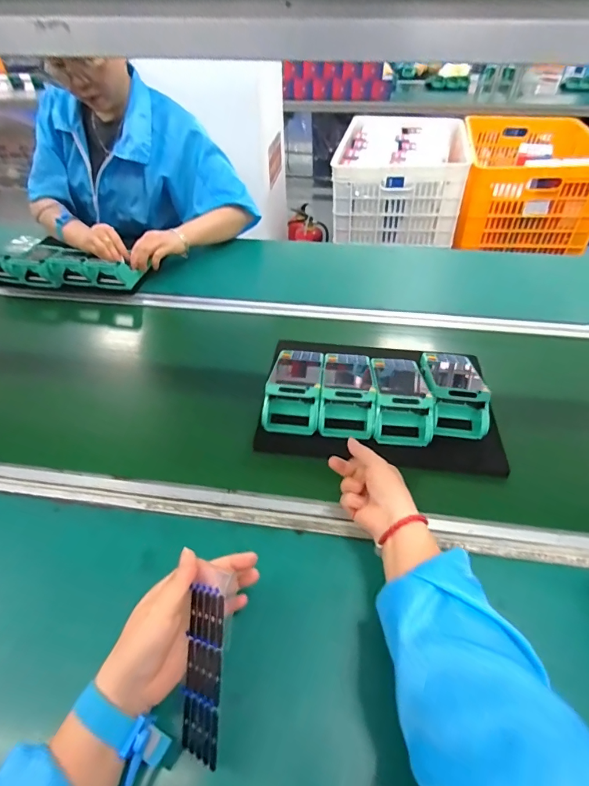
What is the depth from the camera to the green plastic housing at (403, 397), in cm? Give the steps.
Opposite edges: (403, 358), (403, 446)
Physical size parallel to the image plane ~ 12.7 cm
Size in pixels = 446 - 358 = 88 px
Focal length ~ 400 px
Depth = focal length * physical size / size in pixels = 400 * 12.7 / 88 = 57.7 cm
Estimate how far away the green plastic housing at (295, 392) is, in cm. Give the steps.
Opposite edges: (291, 349), (291, 434)
Physical size parallel to the image plane ~ 12.7 cm
Size in pixels = 434 - 349 = 85 px
Depth = focal length * physical size / size in pixels = 400 * 12.7 / 85 = 59.8 cm
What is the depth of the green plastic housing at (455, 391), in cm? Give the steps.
Opposite edges: (449, 353), (468, 440)
Physical size parallel to the image plane ~ 13.1 cm
Size in pixels = sqrt((468 - 449)**2 + (440 - 353)**2) = 89 px
Depth = focal length * physical size / size in pixels = 400 * 13.1 / 89 = 58.9 cm
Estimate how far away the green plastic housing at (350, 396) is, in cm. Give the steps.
Opposite edges: (352, 354), (344, 439)
Physical size parallel to the image plane ~ 12.6 cm
Size in pixels = sqrt((352 - 344)**2 + (439 - 354)**2) = 85 px
Depth = focal length * physical size / size in pixels = 400 * 12.6 / 85 = 59.3 cm
